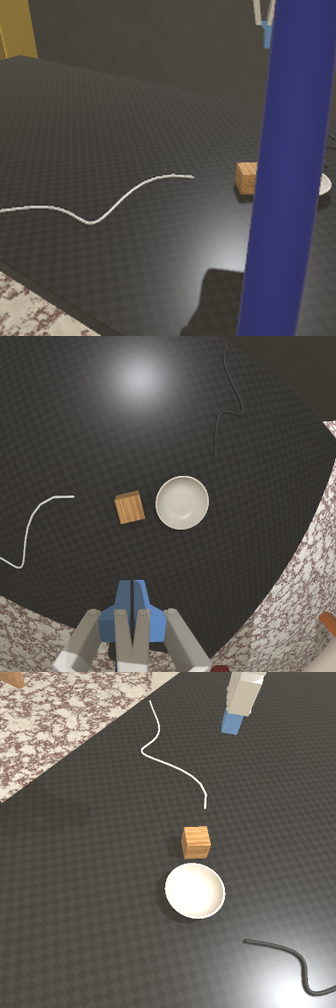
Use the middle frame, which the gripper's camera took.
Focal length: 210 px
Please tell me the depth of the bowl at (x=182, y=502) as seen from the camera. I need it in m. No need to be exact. About 0.40 m.
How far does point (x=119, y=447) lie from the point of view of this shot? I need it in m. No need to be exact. About 0.36 m.
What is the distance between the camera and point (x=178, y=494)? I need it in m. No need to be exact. About 0.40 m.
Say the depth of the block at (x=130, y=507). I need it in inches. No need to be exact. About 14 in.
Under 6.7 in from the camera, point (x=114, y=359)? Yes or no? No.
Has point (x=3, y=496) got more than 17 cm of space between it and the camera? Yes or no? Yes.
